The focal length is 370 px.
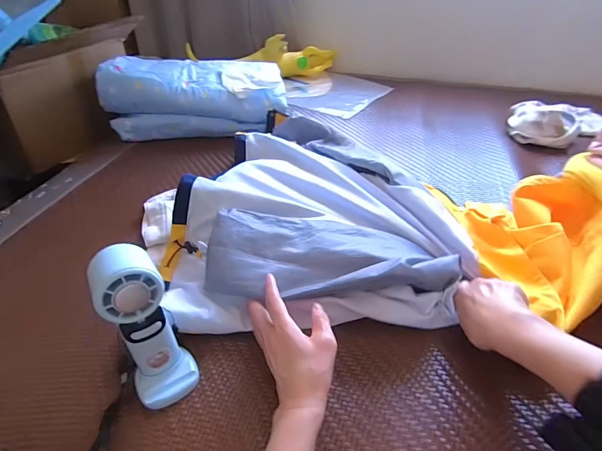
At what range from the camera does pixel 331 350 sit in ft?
1.249

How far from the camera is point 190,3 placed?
1.266m

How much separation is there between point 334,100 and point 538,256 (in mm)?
739

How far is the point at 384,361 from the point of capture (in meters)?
0.441

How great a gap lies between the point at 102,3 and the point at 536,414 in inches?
44.57

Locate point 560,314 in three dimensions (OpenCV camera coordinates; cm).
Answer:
(30.1, 10.4, 43.5)

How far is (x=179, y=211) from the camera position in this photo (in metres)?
0.543

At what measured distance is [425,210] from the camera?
572 mm

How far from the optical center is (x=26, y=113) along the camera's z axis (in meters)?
0.766

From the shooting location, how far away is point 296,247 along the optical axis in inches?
19.39

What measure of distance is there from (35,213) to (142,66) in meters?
0.405

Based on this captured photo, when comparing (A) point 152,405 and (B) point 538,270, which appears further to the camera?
(B) point 538,270

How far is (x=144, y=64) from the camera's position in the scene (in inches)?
32.97

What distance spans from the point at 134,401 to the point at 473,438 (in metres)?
0.355

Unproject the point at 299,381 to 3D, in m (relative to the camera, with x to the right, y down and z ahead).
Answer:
(-0.002, 0.152, 0.357)

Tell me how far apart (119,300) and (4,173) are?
0.860m

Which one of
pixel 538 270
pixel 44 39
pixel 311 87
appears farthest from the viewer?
pixel 311 87

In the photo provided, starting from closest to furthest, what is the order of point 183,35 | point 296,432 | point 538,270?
point 296,432 < point 538,270 < point 183,35

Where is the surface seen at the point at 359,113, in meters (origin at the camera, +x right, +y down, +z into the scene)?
(0.161, -0.310, 1.027)

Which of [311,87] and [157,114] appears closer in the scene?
[157,114]

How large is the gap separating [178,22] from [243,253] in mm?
1171

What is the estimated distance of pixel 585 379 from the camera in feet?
1.018

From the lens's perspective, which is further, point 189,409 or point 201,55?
point 201,55
